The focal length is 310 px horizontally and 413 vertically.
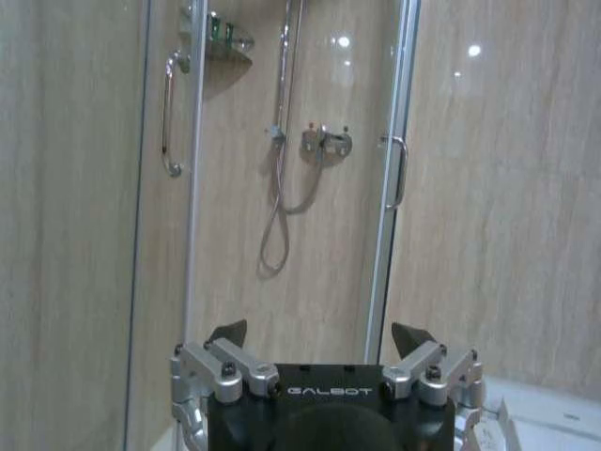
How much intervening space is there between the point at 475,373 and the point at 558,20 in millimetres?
1427

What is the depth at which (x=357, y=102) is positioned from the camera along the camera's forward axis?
126.7cm

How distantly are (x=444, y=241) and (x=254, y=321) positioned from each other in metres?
0.840

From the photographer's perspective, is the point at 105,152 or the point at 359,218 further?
the point at 359,218

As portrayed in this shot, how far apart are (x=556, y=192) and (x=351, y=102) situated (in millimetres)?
816

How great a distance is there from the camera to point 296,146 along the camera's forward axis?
1318 millimetres

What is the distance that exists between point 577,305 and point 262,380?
1477mm

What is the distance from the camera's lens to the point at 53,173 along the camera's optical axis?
0.669 meters

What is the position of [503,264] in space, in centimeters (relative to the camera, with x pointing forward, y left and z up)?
(120.2, -78.2, -10.3)

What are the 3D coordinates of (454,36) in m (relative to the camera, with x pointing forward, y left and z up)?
(1.192, -0.582, 0.562)

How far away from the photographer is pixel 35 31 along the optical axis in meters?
0.633

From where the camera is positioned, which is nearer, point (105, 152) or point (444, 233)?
point (105, 152)

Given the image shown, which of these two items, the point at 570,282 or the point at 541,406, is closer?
the point at 541,406

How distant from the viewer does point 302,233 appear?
132.6 centimetres

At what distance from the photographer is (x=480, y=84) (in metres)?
1.185

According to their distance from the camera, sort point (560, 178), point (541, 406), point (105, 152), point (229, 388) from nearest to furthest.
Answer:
point (229, 388) < point (105, 152) < point (541, 406) < point (560, 178)

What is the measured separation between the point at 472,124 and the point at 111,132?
3.967 ft

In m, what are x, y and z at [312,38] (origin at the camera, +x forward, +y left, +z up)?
(1.289, -0.034, 0.597)

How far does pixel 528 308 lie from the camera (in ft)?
3.913

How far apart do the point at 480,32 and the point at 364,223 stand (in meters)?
0.698

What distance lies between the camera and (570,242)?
1.158 metres

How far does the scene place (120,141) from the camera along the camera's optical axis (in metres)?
0.674

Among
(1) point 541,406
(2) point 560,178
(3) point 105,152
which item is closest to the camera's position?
(3) point 105,152
